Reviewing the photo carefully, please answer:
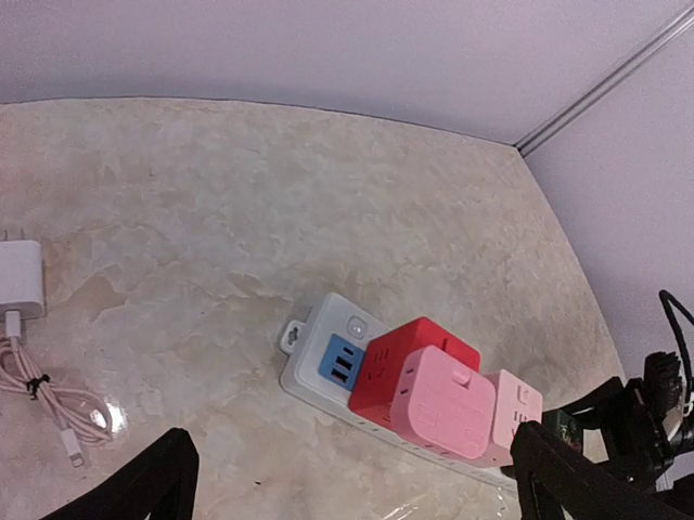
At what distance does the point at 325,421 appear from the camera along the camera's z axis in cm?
26.7

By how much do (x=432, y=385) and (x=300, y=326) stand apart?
11.8cm

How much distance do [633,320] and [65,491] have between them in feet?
2.953

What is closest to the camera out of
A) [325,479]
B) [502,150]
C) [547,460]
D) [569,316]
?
[547,460]

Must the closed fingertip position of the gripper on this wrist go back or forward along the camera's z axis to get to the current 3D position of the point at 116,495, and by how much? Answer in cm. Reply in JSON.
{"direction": "back", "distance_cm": 3.6}

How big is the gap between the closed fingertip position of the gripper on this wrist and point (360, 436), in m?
0.201

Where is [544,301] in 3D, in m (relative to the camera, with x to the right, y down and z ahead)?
(0.293, 0.061, 0.520)

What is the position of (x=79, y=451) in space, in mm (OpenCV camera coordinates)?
(-160, 114, 170)

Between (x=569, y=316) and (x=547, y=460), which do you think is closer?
(x=547, y=460)

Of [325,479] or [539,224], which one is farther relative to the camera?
[539,224]

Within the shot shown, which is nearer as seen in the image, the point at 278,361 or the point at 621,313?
the point at 278,361

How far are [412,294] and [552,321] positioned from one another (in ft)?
0.919

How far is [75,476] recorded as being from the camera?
0.161 metres

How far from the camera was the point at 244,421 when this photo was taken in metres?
0.236

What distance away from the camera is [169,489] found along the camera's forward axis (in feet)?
0.257

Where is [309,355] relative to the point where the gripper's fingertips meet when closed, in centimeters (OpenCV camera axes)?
(-2.7, 1.4, 15.9)

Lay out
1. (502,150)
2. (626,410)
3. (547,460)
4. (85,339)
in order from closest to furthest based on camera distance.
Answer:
(547,460), (85,339), (626,410), (502,150)

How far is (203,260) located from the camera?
0.273 metres

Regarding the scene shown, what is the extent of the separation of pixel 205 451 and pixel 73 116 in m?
0.290

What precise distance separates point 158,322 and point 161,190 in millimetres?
109

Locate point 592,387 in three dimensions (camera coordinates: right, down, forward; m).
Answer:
(0.389, 0.202, 0.503)

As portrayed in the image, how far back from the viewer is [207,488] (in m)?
0.202

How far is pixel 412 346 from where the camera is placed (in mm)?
230

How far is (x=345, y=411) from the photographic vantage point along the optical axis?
25.5 centimetres

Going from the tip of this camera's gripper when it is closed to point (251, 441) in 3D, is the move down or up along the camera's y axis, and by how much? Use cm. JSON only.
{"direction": "down", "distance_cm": 7.0}

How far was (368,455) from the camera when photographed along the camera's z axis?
271 millimetres

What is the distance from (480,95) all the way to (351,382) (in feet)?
1.666
